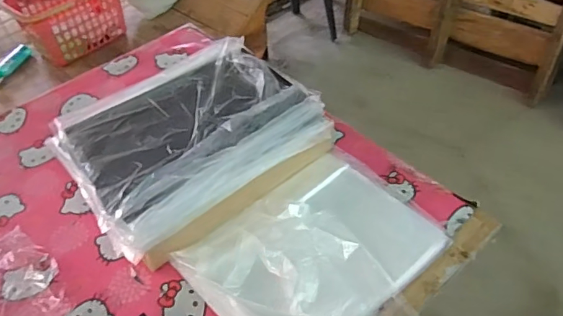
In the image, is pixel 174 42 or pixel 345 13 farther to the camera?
pixel 345 13

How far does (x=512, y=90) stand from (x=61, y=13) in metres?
1.775

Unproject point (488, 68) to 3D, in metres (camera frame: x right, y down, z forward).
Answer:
(0.881, -0.381, 2.014)

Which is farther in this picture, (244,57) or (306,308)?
(244,57)

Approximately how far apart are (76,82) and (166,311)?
0.654 m

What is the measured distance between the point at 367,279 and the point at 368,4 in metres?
1.851

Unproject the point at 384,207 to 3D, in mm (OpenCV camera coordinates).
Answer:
(168, 82, 778)

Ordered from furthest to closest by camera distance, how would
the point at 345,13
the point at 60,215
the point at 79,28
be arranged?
1. the point at 345,13
2. the point at 79,28
3. the point at 60,215

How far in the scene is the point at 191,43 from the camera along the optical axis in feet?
3.911

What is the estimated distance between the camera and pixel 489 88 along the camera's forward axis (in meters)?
1.962

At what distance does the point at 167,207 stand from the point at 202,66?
1.133 feet

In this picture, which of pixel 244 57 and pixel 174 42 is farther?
pixel 174 42

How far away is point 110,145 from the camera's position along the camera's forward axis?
0.802 metres

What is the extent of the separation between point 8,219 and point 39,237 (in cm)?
8.6

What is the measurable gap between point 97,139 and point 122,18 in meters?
1.214

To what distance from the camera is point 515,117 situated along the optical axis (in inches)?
74.90

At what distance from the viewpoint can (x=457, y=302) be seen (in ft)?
4.436

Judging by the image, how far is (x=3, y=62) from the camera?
175.7cm

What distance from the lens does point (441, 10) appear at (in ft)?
6.411

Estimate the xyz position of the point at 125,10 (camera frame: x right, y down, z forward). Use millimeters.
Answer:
(-637, -604, 1937)

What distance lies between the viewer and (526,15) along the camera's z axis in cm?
185.7

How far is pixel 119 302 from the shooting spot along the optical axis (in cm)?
71.4

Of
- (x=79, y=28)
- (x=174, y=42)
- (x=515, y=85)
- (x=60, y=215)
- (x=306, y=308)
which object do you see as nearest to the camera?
(x=306, y=308)
